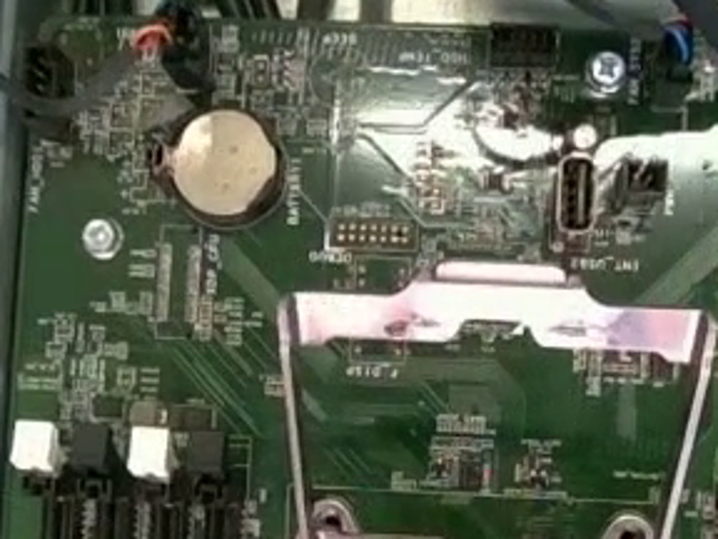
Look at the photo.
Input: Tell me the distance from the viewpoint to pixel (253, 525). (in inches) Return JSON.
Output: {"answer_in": 7.2}
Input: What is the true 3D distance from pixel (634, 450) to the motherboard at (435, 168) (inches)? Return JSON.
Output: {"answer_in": 2.6}
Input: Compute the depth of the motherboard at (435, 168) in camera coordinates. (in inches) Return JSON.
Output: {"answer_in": 7.6}
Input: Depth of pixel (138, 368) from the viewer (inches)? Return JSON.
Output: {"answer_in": 7.5}
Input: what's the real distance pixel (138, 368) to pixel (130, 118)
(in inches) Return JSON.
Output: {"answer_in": 1.9}
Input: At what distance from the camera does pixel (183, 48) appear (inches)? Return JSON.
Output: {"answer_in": 7.4}
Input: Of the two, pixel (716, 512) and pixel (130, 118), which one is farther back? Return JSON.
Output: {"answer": "pixel (130, 118)"}
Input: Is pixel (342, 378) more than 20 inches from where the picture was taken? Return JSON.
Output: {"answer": false}
